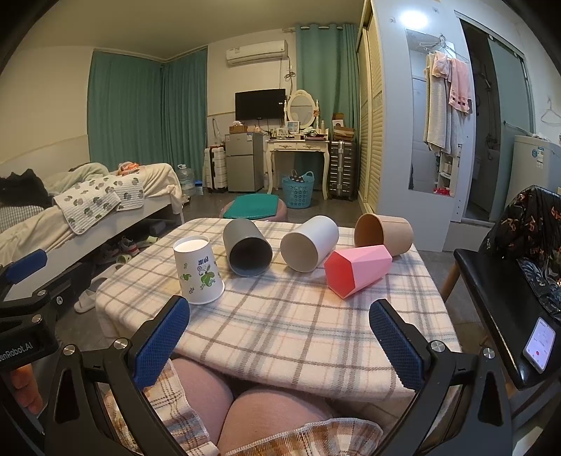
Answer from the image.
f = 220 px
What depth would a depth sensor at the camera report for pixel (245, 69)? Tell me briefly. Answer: 2.45m from the camera.
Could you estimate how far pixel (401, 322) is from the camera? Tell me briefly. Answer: Around 0.08m.
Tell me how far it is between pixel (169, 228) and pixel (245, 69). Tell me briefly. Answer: 2.50m
